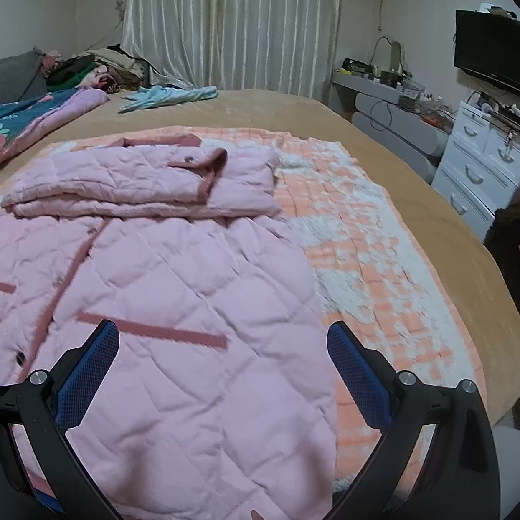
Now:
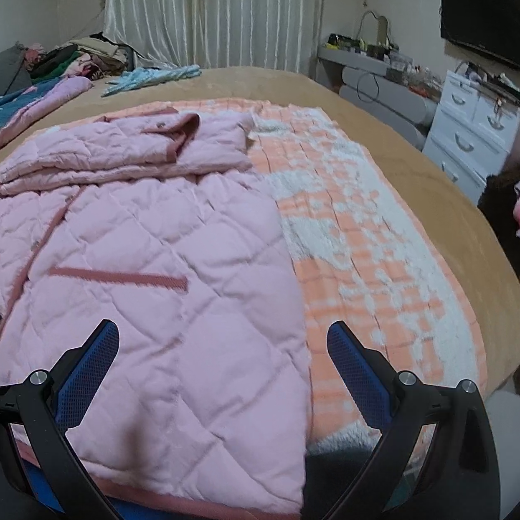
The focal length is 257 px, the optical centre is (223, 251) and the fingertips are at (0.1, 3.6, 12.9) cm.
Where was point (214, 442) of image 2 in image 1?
[256, 490]
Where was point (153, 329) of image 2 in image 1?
[195, 388]
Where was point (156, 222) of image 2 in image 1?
[189, 271]
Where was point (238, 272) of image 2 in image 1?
[276, 332]
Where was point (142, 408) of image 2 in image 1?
[188, 462]
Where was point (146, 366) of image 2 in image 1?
[191, 424]
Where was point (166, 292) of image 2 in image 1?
[206, 351]
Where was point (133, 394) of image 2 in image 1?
[180, 450]
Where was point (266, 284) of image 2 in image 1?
[302, 345]
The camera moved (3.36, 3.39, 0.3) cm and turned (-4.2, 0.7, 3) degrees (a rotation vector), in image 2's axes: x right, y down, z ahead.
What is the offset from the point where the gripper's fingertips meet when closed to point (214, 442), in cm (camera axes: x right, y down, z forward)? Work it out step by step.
In image 1: (256, 490)
Lens distortion: too large to triangulate
Depth by eye ≈ 12.1 cm
Right of the camera ≈ -0.5 cm
Down from the camera ≈ 11.3 cm
From the fingertips = (right, down, depth) - fingertips = (-0.5, 11.3, 12.1) - (0.1, 3.6, 12.9) = (-0.6, 7.7, -0.8) cm
Between the fingers? no
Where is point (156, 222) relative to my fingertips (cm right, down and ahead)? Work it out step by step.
In image 1: (189, 271)
Lens distortion: small
Without the rotation = (189, 271) rotated by (4.2, -0.7, -3) degrees = (187, 254)
Disparity in y = 254 - 222 = 32 px
Pixels from centre = 254 - 251 = 3 px
Depth = (focal length * move down - pixels from centre * move ahead) / disparity = (257 * 3.39 - 3 * 0.3) / 32 = (871.23 - 0.9) / 32 = 870.33 / 32 = 27.2 cm
Right of the camera ≈ -7.4 cm
Down from the camera ≈ -3.2 cm
From the fingertips = (right, down, depth) - fingertips = (-7.4, -3.2, 27.2) - (0.1, 3.6, 12.9) = (-7.5, -6.8, 14.3) cm
Between the fingers? no
